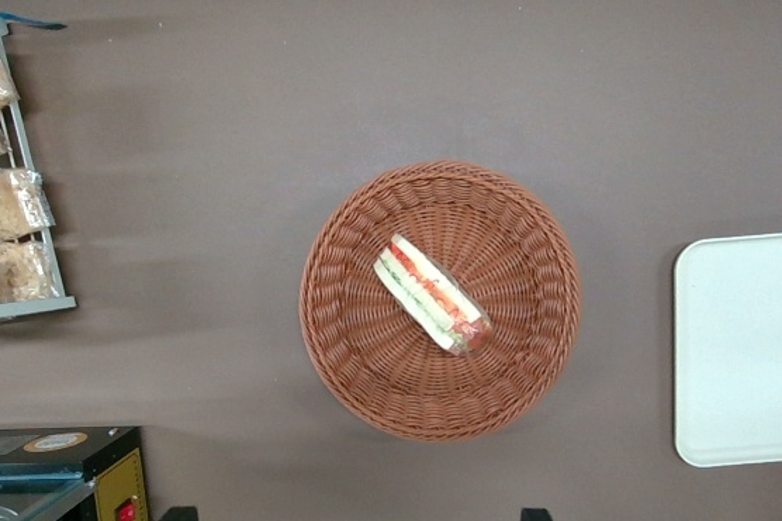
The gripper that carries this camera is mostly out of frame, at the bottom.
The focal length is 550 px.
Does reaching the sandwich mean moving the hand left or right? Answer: right
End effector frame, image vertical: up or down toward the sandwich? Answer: up
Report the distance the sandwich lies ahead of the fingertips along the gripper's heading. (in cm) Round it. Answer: 37
